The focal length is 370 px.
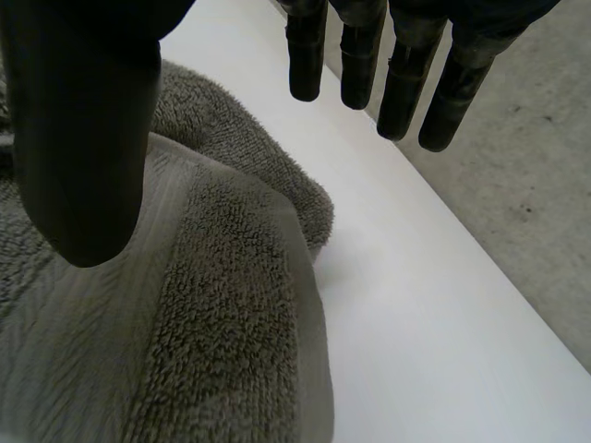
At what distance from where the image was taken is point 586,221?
438 mm

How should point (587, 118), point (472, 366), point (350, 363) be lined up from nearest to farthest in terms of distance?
point (350, 363)
point (472, 366)
point (587, 118)

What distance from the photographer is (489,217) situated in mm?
507

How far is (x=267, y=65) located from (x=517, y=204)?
39.0cm

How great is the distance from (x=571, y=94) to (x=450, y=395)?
1.269 ft

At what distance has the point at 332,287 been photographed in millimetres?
325

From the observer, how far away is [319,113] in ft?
1.636

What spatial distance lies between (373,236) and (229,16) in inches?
15.82

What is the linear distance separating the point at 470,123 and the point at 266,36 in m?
0.334

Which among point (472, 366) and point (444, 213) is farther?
point (444, 213)

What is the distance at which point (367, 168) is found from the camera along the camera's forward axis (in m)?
0.473

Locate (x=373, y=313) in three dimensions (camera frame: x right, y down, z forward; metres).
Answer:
(0.074, 0.087, 0.331)

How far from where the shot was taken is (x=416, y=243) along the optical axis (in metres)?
0.427

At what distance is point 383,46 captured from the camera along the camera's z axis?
591 millimetres

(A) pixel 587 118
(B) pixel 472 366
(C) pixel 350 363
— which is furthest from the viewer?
(A) pixel 587 118

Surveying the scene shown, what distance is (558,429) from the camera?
1.166 feet

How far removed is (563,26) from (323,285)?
1.439 ft

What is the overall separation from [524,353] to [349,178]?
0.278 meters

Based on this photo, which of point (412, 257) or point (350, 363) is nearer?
point (350, 363)

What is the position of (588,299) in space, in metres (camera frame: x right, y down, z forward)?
(0.364, 0.100, 0.442)

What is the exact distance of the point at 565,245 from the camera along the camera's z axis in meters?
0.453

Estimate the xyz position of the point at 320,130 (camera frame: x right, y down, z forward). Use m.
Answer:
(0.037, -0.114, 0.471)
